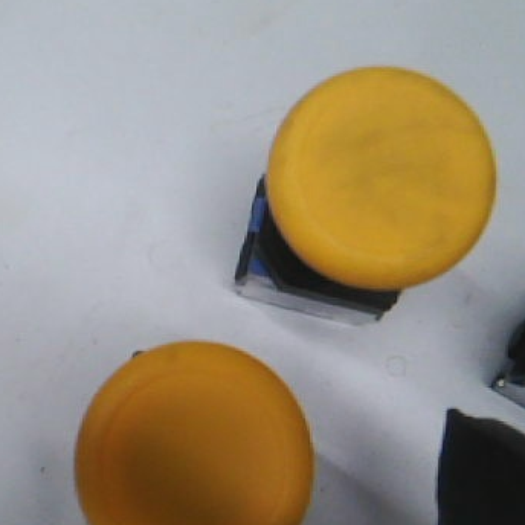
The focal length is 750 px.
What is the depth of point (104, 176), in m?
0.201
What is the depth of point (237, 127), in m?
0.203
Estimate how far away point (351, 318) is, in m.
0.186
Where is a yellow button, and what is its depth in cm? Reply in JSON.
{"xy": [194, 461], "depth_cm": 11.6}
